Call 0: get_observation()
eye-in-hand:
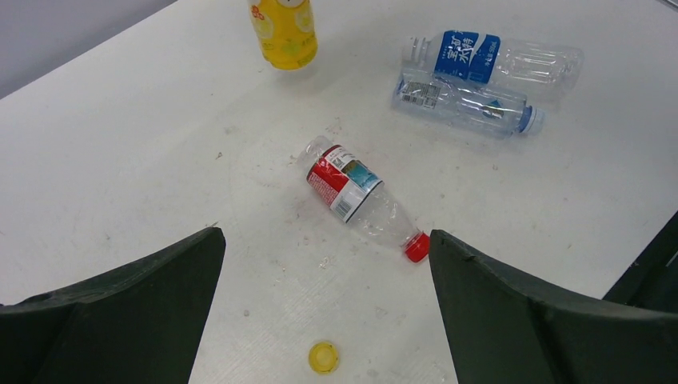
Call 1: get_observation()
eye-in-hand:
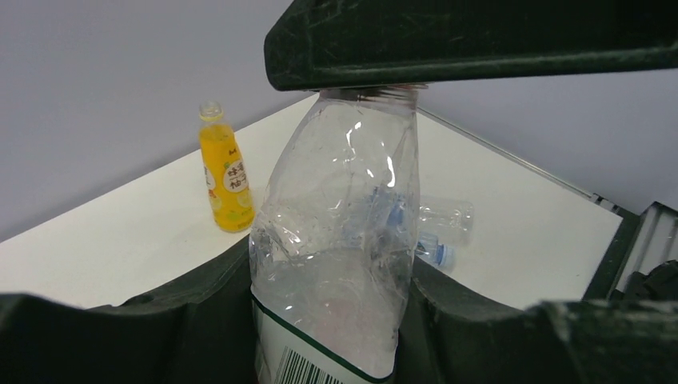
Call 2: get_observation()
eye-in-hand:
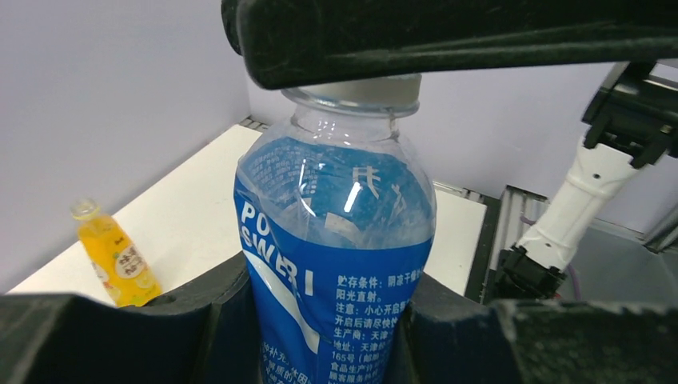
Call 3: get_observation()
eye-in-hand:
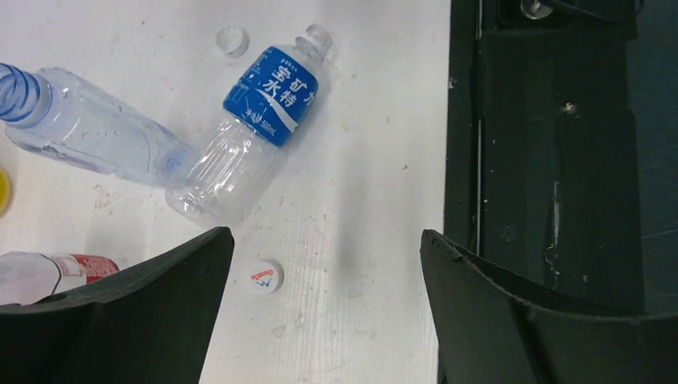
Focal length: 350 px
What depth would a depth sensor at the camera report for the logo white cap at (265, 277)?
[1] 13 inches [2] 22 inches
[1]

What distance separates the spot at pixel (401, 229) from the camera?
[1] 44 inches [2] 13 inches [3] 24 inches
[2]

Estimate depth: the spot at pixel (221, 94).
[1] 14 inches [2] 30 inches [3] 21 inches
[1]

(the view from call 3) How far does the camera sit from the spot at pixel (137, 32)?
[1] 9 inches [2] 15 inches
[2]

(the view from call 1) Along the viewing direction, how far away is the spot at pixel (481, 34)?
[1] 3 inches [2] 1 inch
[1]

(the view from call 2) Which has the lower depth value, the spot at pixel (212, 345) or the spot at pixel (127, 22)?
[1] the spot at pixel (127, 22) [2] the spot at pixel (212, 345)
[2]

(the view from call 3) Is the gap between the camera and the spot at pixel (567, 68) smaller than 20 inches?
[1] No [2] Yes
[2]

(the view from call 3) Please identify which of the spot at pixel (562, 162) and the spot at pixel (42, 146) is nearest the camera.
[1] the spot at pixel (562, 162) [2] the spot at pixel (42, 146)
[2]

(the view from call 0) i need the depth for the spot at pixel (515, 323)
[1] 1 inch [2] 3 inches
[2]

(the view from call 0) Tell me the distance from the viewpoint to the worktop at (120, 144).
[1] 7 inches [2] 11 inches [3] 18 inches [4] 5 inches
[3]

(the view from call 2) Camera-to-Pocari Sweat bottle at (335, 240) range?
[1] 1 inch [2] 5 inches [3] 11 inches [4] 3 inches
[4]

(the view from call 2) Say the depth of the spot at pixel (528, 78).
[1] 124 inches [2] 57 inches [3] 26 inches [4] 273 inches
[3]

